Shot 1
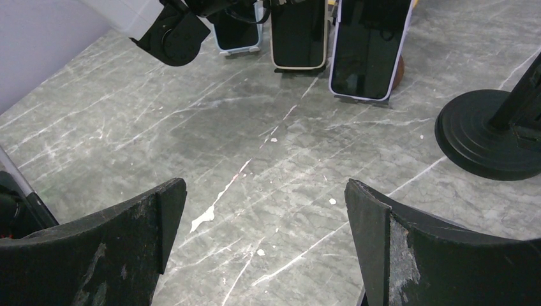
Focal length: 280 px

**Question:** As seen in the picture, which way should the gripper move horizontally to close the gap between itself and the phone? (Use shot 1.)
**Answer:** right

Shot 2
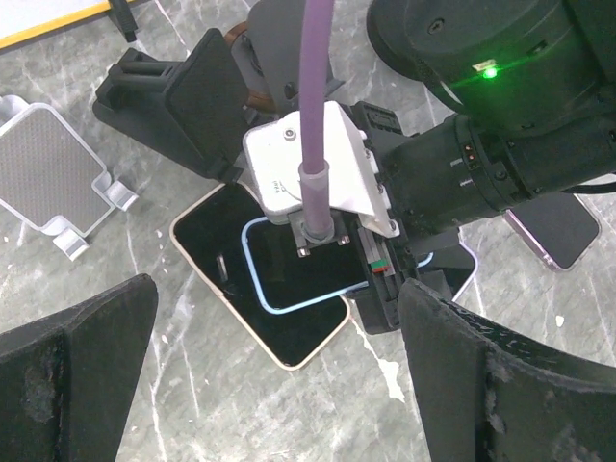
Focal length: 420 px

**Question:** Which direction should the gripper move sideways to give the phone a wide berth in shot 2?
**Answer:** left

